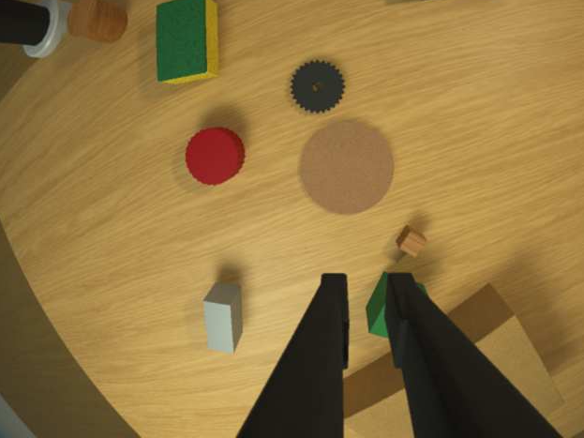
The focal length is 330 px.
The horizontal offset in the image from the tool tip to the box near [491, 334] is 0.161 m to the right.
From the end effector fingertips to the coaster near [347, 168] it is 0.241 m.
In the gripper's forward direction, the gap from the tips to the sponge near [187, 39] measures 0.205 m.
